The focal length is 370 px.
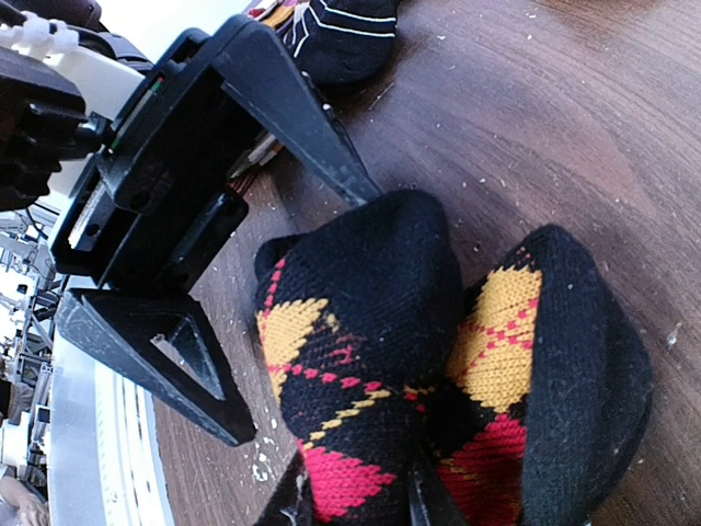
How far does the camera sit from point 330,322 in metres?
0.080

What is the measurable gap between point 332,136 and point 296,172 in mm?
106

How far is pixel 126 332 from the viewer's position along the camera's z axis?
4.10 inches

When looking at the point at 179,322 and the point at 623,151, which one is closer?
the point at 623,151

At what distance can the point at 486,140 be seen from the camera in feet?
0.407

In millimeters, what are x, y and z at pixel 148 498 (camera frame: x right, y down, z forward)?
(-140, 160, 189)

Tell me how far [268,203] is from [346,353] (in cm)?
14.2

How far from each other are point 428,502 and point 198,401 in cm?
7.6

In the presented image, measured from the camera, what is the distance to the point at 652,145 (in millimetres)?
84

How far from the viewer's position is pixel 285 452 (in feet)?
0.437

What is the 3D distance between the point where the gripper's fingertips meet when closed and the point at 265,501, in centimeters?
7.2

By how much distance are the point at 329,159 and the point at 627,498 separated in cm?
11.5

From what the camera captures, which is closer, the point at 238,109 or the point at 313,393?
the point at 313,393

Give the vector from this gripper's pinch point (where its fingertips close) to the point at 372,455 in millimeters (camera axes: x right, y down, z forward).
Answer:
(2, -17, -27)

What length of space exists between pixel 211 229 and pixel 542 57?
0.493ft

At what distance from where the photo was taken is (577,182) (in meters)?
0.098

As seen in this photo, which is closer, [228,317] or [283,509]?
[283,509]

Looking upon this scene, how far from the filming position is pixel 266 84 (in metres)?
0.090

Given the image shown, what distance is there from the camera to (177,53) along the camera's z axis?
9.9 centimetres

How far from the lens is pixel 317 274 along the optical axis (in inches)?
3.43

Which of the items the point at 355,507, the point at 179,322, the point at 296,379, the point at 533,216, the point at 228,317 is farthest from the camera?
the point at 228,317

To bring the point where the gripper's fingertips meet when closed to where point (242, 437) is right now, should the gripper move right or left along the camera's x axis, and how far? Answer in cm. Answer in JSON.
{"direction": "left", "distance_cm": 3.8}

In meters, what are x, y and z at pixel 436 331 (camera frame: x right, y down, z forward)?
(0.018, 0.016, 0.080)

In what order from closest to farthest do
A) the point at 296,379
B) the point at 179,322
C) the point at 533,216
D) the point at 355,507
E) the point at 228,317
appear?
the point at 355,507 → the point at 296,379 → the point at 533,216 → the point at 179,322 → the point at 228,317

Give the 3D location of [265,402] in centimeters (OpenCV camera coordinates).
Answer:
(-3.9, 6.1, 15.0)

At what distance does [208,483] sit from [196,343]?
0.272 ft

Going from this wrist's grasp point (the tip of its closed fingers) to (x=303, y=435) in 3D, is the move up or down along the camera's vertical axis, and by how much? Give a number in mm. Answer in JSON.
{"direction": "up", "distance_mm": 17}
